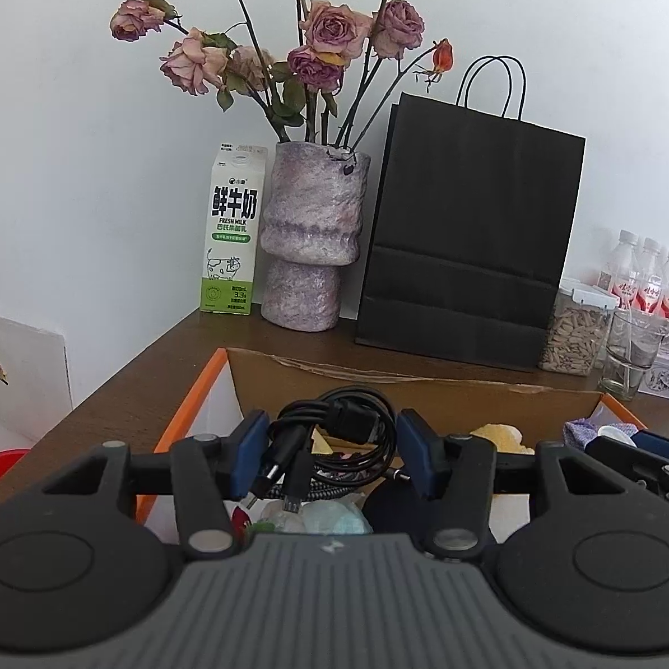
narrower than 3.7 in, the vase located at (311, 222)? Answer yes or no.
no
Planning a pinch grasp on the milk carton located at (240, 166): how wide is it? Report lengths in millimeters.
About 69 mm.
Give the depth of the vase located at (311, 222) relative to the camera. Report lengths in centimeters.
It's about 49.5 cm away.
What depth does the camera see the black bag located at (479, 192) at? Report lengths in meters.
I'd estimate 0.484 m.
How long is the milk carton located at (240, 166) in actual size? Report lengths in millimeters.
Approximately 231 mm.
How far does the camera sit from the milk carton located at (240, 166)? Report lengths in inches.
Maybe 20.3 in.
